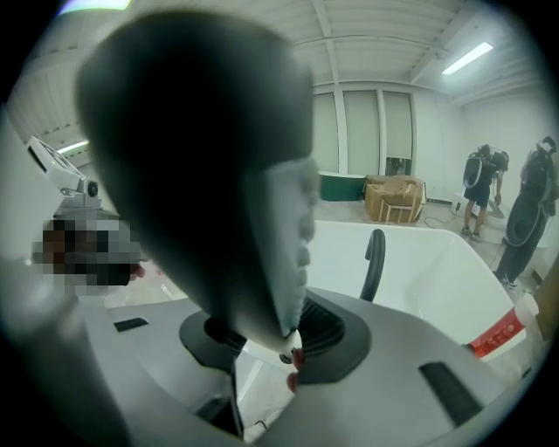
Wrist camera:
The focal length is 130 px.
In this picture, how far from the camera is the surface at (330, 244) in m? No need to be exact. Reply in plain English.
The surface at (330, 244) lies at roughly 0.8 metres from the camera.

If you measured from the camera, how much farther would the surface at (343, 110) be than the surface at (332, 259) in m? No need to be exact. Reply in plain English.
The surface at (343, 110) sits deeper in the scene than the surface at (332, 259), by 1.5 metres.

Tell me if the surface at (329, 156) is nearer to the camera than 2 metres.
Nope.

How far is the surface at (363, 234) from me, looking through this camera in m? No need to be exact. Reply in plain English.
The estimated depth of the surface at (363, 234) from the camera is 0.7 metres.

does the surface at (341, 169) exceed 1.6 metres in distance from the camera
Yep.

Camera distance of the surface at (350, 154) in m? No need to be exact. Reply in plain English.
The camera sees the surface at (350, 154) at a depth of 2.8 metres.

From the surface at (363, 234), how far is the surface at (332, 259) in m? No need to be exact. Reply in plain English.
Taking depth into account, the surface at (363, 234) and the surface at (332, 259) are 0.3 metres apart.

